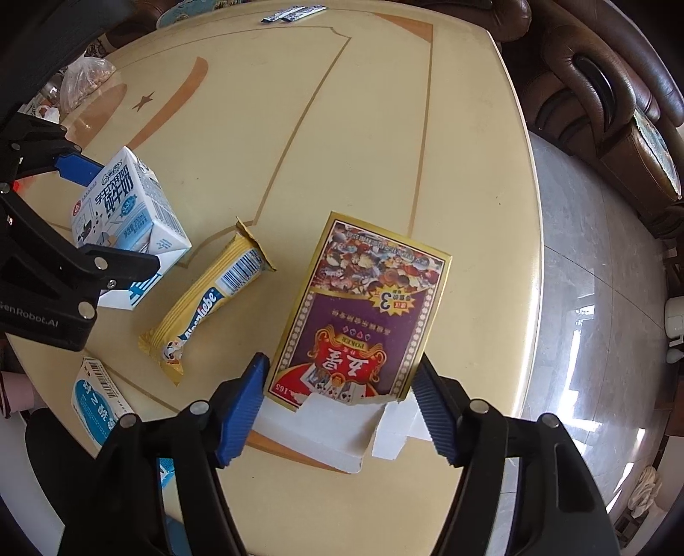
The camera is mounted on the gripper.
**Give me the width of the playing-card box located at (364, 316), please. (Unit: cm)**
I'd put it at 5.4 cm.

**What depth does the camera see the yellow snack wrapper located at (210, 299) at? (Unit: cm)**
The yellow snack wrapper located at (210, 299) sits about 12.9 cm away.

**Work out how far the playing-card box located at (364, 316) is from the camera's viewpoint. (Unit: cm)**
About 10.4 cm from the camera.

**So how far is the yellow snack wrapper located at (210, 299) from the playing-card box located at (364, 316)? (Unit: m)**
Looks like 0.083 m.

